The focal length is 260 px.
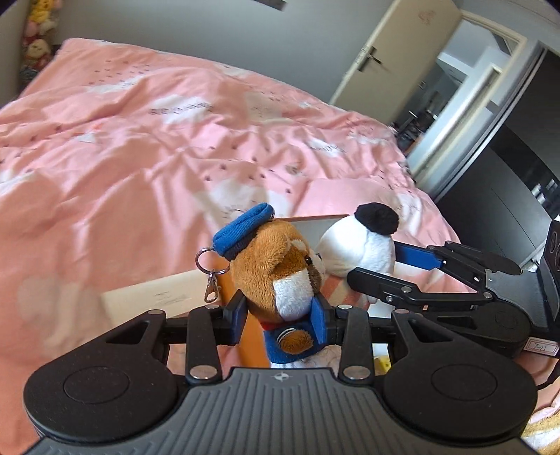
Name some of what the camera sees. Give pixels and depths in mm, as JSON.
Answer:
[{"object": "brown sailor bear", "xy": [280, 277], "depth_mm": 138}]

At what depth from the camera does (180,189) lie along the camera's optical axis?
0.431m

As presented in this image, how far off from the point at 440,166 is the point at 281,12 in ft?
6.018

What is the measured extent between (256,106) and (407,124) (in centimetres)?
436.1

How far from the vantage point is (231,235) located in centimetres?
14.9

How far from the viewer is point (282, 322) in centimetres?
14.1

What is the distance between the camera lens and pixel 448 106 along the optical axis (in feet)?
8.960

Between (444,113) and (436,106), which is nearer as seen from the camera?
(444,113)

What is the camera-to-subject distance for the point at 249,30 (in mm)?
1501

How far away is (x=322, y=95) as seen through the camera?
208.1cm

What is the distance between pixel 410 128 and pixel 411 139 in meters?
0.276

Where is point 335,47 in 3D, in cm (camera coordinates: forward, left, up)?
(172.6, -44.9, 154.4)

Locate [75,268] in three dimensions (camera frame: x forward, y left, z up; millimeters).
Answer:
(243, 249, -42)

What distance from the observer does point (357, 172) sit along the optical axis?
87.6 cm

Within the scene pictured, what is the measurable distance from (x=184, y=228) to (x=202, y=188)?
104 mm

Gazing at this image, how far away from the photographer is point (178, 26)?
131.3 centimetres

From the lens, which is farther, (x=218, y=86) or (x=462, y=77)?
(x=462, y=77)

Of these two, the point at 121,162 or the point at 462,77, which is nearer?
the point at 121,162
